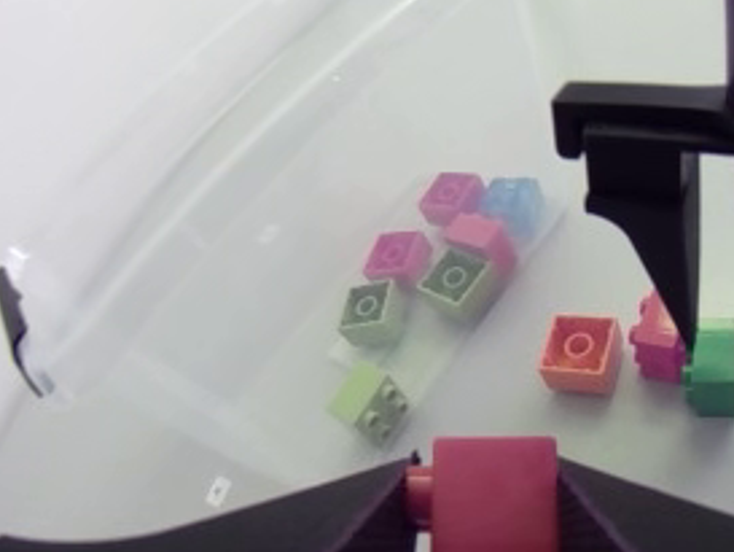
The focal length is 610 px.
**which is deeper the point at (401, 372) or the point at (649, 270)**
point at (401, 372)

**From this vantage point, how far off is the point at (176, 499)? Answer in m. Just the number.**
0.369

**So how far away from us is the point at (686, 313) in this picture? Answer in m. Just the number.**
0.194

**Quick one: depth of the point at (20, 211)? Answer in m. Just the number.**
0.593

**What's the depth of the point at (399, 205) in this frame? Answer in m. Just the number.**
0.260

**Measure how far the point at (399, 205) and the point at (649, 270) are from each other. Answer in m. Just the number.**
0.111

**What's the length of the vector from the point at (20, 211) to the point at (176, 499)? Answer in m. Just the number.**
0.403

**Say how far the point at (574, 278) is from the point at (401, 372). Answer in m. Just the number.**
0.109

